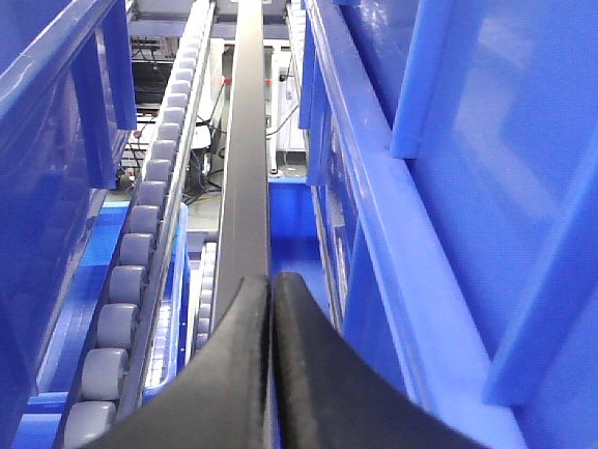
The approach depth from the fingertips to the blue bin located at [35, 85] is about 14.1 cm.
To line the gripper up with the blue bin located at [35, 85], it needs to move 10.8 cm left.
